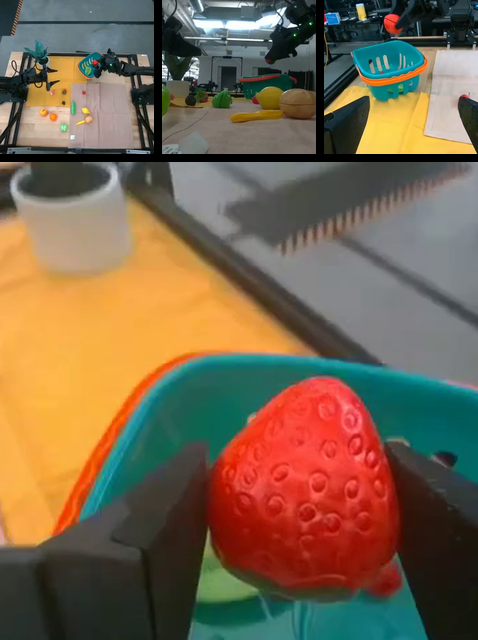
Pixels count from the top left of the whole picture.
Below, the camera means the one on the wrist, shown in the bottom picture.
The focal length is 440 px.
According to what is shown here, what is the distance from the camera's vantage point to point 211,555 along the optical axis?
0.749 ft

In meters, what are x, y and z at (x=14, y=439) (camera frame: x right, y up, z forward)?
(-0.159, -0.027, 0.315)

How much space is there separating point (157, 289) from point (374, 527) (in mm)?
374

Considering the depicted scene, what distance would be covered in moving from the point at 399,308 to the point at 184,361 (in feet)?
5.371

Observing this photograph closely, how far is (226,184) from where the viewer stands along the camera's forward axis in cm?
231.0

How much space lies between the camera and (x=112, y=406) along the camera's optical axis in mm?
333

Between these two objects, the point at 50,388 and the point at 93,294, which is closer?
the point at 50,388

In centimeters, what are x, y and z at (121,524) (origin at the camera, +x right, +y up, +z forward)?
(-1.8, -1.9, 6.7)

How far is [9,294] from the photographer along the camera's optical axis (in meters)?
0.415

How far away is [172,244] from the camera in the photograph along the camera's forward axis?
0.469m

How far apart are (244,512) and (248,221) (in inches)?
85.59

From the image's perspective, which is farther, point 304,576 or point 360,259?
point 360,259

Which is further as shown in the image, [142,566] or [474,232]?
[474,232]

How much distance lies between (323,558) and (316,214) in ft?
7.467

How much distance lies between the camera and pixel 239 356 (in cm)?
23.4

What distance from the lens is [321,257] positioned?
6.271 ft

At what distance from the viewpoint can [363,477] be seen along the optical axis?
8.8 centimetres

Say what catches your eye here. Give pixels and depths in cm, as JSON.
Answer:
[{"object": "strawberry", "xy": [305, 486], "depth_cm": 8.8}]
